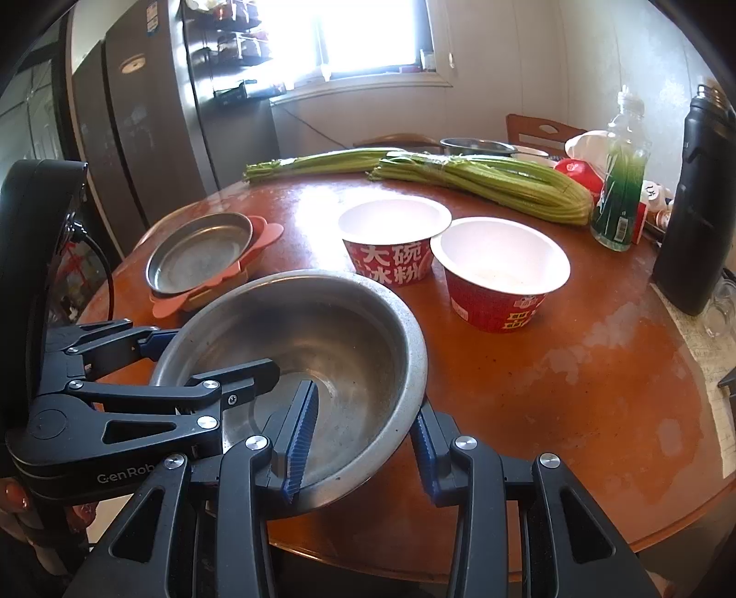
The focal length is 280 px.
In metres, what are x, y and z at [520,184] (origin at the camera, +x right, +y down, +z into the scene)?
(0.220, -0.183, 0.324)

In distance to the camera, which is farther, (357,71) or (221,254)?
(357,71)

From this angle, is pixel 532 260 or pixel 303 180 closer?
pixel 532 260

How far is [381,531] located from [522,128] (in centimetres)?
133.9

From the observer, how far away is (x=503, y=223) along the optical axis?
21.8 cm

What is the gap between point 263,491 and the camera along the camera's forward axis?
0.065m

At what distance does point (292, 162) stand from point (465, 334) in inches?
23.23

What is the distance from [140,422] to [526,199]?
1.496ft

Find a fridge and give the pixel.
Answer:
(138, 138)

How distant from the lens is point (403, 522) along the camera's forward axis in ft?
0.372

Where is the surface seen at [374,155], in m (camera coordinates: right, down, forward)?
(0.023, -0.335, 0.531)

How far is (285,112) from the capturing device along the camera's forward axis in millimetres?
1171

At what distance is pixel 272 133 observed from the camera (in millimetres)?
1204

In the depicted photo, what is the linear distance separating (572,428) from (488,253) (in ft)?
0.536

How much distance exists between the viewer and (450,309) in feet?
0.727

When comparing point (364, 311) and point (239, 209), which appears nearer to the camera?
point (364, 311)

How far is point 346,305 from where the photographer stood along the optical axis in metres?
0.166

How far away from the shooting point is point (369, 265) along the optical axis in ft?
0.765

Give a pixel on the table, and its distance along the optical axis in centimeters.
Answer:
(575,391), 14.9 centimeters
